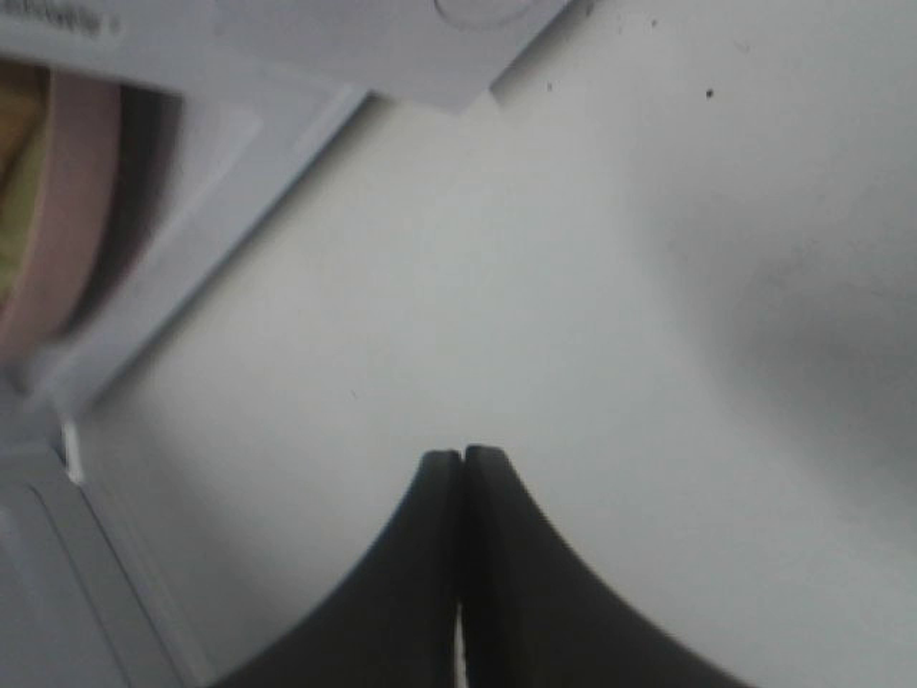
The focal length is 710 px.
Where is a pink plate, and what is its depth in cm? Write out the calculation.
Position in the image: (83, 106)
Edges: (33, 217), (102, 232)
Apparent size = √((102 - 33)² + (232 - 217)²) = 71 px
Real size ≈ 2.4 cm
Distance from the camera = focal length × real size / apparent size = 710 × 2.4 / 71 = 24.0 cm
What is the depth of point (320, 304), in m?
0.28
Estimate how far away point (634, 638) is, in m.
0.07
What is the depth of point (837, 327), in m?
0.17
